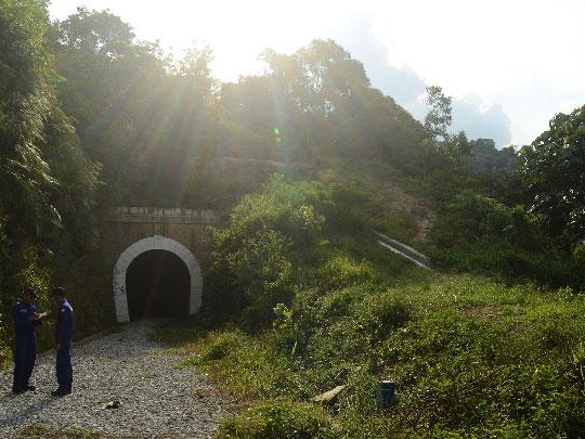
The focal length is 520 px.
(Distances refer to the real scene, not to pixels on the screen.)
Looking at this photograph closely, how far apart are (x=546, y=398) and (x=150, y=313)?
22011 millimetres

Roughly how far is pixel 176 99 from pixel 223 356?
54.9ft

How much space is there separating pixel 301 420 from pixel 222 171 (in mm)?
18824

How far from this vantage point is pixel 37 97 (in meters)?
14.9

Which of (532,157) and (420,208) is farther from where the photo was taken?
(420,208)

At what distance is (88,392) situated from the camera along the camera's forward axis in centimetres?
895

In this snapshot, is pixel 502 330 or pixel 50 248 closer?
pixel 502 330

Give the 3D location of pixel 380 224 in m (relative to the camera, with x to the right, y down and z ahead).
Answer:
(4.07, 0.25, 24.00)

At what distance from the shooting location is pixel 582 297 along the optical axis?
1024 cm

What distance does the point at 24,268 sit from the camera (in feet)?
44.8

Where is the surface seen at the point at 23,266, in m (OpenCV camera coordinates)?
(-7.05, 1.22, 13.63)

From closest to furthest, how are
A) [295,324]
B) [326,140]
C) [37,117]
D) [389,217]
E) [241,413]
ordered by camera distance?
[241,413], [295,324], [37,117], [389,217], [326,140]

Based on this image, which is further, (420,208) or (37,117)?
(420,208)

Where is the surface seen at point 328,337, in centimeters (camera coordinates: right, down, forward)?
(75, 243, 1073)

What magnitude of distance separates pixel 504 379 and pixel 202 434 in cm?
389

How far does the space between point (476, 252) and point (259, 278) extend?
9099mm

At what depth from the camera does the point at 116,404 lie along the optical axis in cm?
800

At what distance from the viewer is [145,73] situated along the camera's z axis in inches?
995

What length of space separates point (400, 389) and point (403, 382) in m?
0.21

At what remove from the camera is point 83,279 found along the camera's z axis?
17625 millimetres

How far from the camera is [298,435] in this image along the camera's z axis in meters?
6.24

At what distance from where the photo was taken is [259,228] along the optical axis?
18578 mm

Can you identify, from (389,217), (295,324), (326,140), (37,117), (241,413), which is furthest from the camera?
(326,140)
